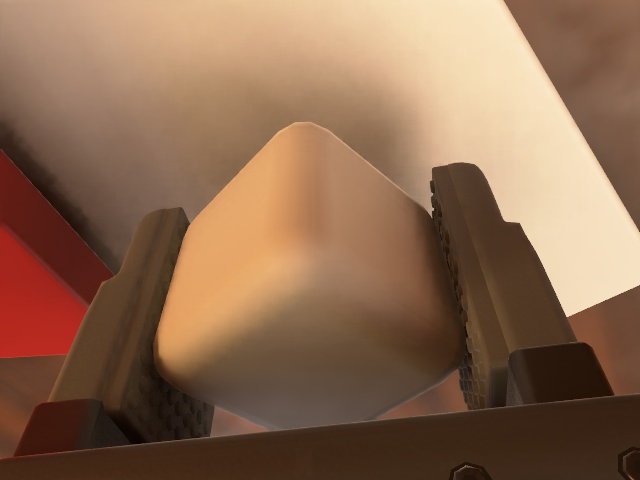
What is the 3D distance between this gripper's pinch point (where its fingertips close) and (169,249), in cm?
3.7

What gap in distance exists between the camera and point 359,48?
118mm

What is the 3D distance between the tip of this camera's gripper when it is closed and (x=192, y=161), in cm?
4.0

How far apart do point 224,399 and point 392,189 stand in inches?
2.03

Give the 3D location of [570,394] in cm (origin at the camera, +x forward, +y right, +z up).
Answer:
(6.9, 3.2, -2.0)

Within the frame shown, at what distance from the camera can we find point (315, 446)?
65 millimetres

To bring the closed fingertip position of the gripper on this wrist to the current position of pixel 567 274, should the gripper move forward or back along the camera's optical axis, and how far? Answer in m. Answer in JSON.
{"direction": "forward", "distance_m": 0.034}

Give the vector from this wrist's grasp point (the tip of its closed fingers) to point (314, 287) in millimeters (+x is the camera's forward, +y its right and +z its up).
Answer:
(-54, -1, -5)

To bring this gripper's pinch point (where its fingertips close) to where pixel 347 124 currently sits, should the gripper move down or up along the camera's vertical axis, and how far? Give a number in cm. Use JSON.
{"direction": "up", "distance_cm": 3.0}

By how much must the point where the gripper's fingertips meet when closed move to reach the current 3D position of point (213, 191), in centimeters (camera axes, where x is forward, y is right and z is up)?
(1.2, -2.8, 1.5)

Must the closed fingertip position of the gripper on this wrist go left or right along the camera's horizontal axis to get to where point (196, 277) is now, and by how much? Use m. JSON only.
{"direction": "left", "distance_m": 0.022}

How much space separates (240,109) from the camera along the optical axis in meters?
0.128

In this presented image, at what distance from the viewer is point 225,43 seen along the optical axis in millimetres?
117

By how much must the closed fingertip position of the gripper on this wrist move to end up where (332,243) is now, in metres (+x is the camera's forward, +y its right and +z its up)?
(-0.052, 0.002, 0.001)

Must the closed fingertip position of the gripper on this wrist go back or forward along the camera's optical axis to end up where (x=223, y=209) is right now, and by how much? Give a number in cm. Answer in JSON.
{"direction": "back", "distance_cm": 2.8}

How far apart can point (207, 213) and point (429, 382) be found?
0.055 metres

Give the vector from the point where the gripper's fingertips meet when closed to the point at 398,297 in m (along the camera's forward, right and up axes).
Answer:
(-0.047, 0.013, -0.007)

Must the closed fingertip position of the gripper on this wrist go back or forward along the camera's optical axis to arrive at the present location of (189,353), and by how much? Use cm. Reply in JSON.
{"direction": "back", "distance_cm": 4.3}

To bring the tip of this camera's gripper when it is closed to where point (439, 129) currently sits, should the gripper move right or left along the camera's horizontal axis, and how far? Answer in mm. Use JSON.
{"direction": "right", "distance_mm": 30}

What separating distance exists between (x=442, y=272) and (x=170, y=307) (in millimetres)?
51
